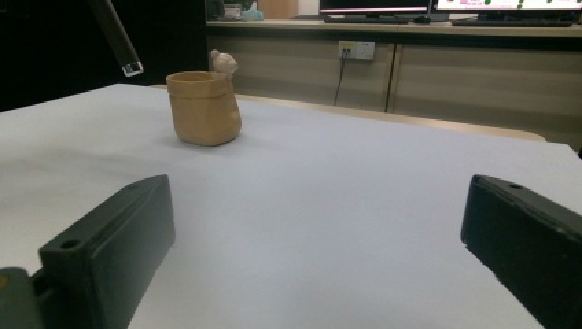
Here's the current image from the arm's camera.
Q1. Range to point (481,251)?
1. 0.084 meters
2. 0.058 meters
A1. 1.

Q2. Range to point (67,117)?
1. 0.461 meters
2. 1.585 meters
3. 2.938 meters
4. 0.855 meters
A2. 1.

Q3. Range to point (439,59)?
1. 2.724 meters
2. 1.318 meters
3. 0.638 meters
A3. 2.

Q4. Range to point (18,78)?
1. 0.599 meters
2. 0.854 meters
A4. 2.

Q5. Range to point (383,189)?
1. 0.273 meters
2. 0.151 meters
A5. 1.

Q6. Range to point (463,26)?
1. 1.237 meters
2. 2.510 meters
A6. 1.

